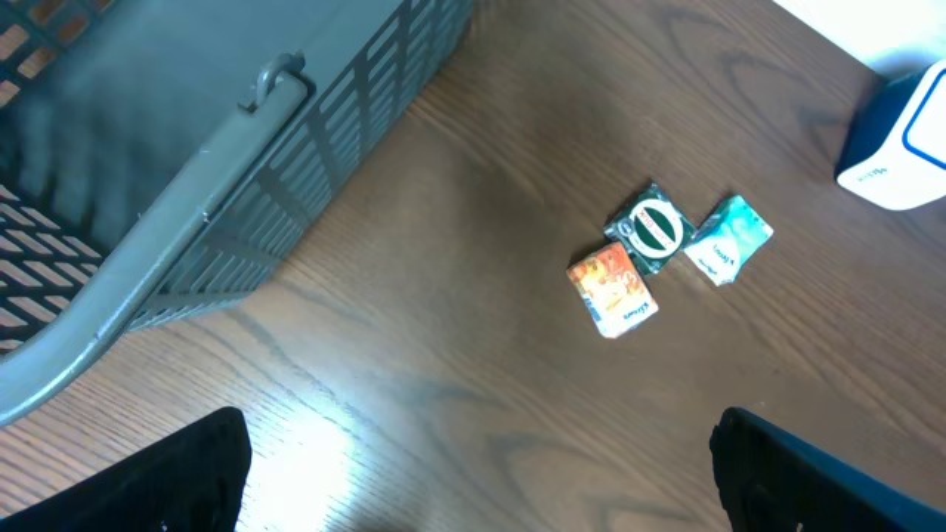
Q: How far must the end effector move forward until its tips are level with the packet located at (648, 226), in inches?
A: To be level with the packet located at (648, 226), the gripper must still advance 13.8 in.
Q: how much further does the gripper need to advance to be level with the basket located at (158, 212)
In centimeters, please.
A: In the gripper's forward direction, the gap from the tips to the basket located at (158, 212) measures 9.1 cm.
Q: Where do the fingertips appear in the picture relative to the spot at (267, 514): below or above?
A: In the picture, the fingertips are above the spot at (267, 514).
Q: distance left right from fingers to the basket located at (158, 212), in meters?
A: The lateral shift required before the jaws line up with the basket located at (158, 212) is 0.114 m left.
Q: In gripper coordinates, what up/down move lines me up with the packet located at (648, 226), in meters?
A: For the arm to point straight at the packet located at (648, 226), its up/down shift in gripper coordinates is 0.092 m down.
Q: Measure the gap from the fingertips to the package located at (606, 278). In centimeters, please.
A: From the fingertips, the distance to the package located at (606, 278) comes to 35.4 cm.
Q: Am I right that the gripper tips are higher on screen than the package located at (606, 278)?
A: No.
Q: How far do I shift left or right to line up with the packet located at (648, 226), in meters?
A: Laterally, the packet located at (648, 226) lies away from the gripper tips by 0.160 m right.
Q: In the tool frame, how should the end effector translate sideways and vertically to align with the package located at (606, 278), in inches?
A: To center the package located at (606, 278) on the tool axis, the gripper moves 4.6 in right and 5.0 in down.
